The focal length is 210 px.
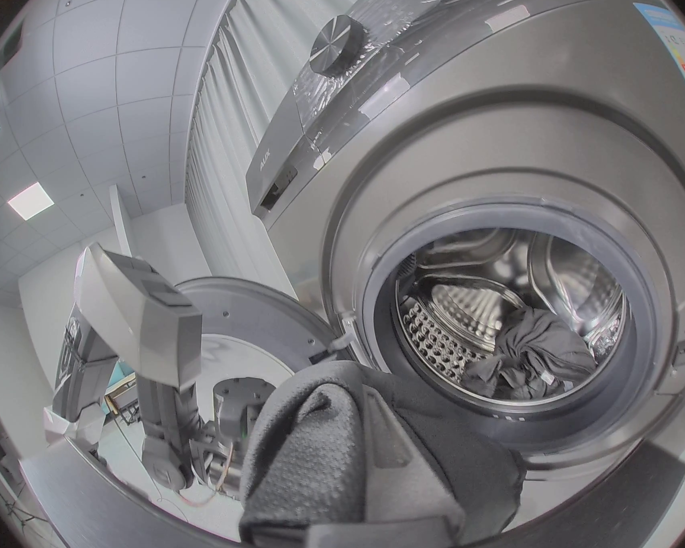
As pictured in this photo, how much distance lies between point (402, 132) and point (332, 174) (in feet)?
0.276

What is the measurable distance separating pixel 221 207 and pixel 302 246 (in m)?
2.194

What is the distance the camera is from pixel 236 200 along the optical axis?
1.606 metres

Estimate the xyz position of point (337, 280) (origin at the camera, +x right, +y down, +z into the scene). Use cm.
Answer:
(-0.6, 0.8, 28.3)

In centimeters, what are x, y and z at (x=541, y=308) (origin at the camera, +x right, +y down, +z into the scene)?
(39.1, 6.8, 30.7)

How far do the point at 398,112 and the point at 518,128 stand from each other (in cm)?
8.4

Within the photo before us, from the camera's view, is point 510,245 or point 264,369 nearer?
point 264,369

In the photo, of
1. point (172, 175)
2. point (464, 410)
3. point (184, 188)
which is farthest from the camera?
point (184, 188)

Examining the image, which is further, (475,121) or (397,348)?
(397,348)

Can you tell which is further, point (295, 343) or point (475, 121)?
point (295, 343)

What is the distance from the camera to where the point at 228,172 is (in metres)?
1.546

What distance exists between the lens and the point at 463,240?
40.3cm

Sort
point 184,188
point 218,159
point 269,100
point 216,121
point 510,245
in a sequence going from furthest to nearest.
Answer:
1. point 184,188
2. point 218,159
3. point 216,121
4. point 269,100
5. point 510,245

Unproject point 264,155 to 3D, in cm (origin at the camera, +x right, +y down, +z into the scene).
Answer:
(-11.7, -17.5, 27.6)

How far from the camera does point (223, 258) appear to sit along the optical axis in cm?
261.9

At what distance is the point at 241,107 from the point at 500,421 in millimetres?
1850

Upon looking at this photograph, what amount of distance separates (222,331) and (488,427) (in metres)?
0.416

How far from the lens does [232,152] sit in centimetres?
138.5

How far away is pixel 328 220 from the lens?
0.769ft

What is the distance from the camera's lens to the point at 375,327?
26.9cm

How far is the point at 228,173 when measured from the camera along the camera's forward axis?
61.54 inches

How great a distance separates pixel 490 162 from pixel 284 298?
0.926ft

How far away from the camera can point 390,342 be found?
293mm
